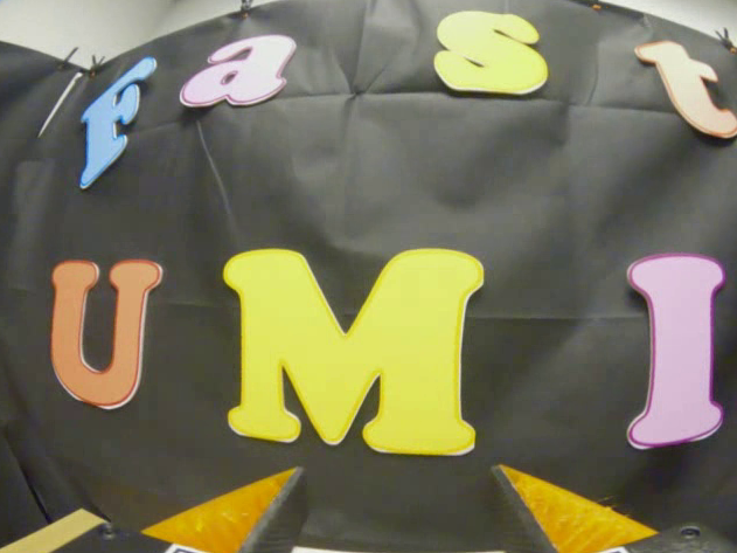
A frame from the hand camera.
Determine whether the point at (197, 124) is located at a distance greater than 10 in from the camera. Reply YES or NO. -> YES
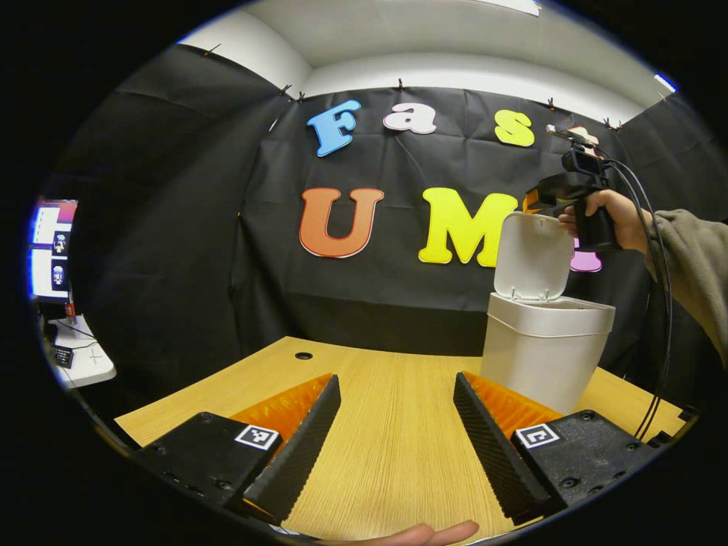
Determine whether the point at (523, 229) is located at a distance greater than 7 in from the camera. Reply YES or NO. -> YES
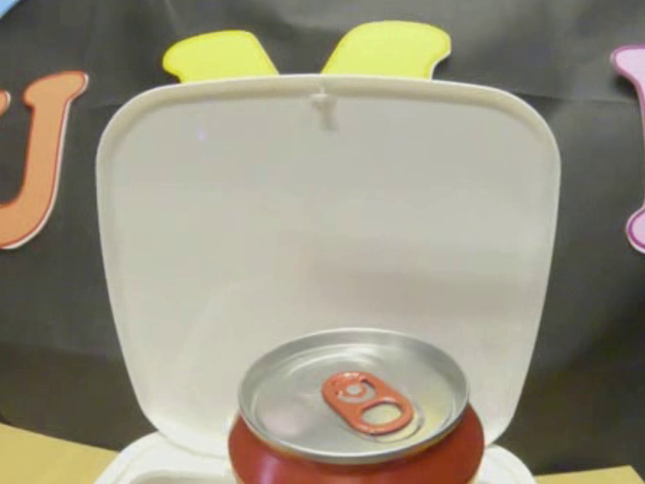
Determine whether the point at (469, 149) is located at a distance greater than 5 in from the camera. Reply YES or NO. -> YES
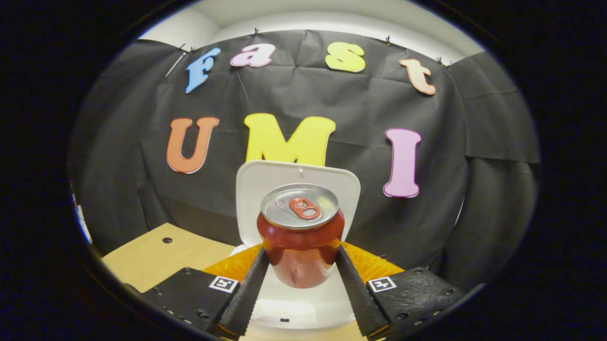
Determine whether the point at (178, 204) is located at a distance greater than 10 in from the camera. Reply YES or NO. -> YES
